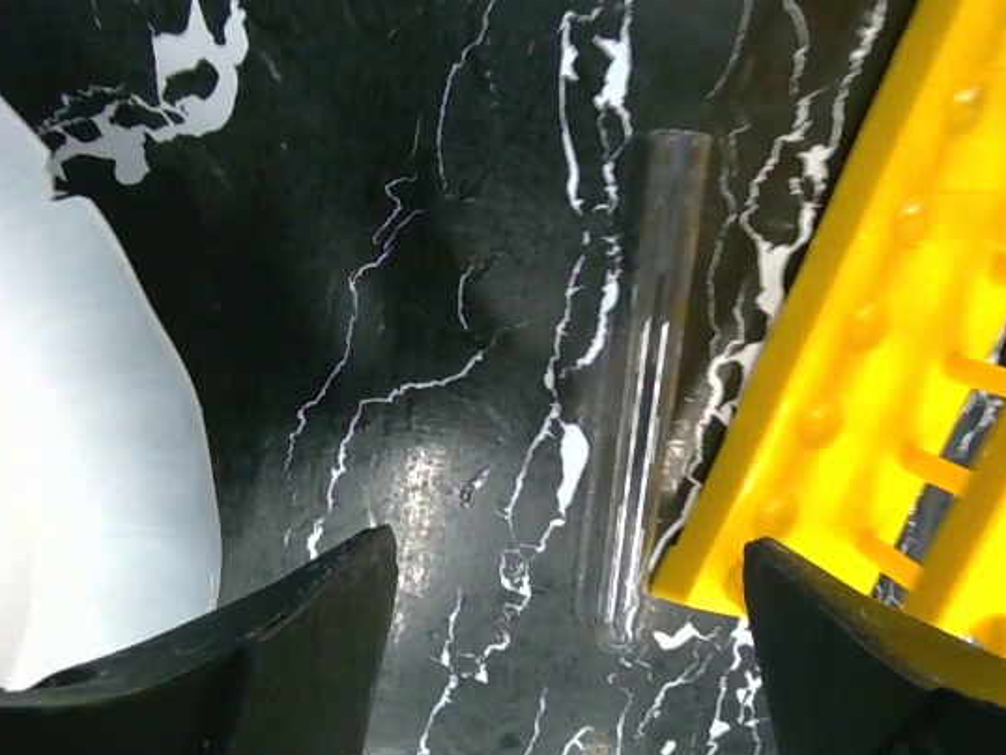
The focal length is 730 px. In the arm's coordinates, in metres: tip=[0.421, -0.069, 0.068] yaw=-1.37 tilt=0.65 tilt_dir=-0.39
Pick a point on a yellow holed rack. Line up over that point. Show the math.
Yellow holed rack: at (973, 157)
Going straight down, the gripper lands at: (493, 461)
Offset right in the picture ≈ 0.139 m
Offset up in the picture ≈ 0.080 m
Picture right, in the arm's axes = (cos(yaw), sin(yaw)) = (cos(-1.37), sin(-1.37)) = (0.199, -0.980)
Picture up, in the arm's axes = (-sin(yaw), cos(yaw)) = (0.980, 0.199)
Move = offset right × picture right + offset up × picture up = 0.139 × (0.199, -0.980) + 0.080 × (0.980, 0.199) = (0.106, -0.120) m
New position = tip + move = (0.421, -0.069) + (0.106, -0.120) = (0.527, -0.189) m
Length of the move = √(0.106² + (-0.120)²) = 0.160 m
Lined up already (within 0.02 m)? 0.160 ≥ 0.02, so no
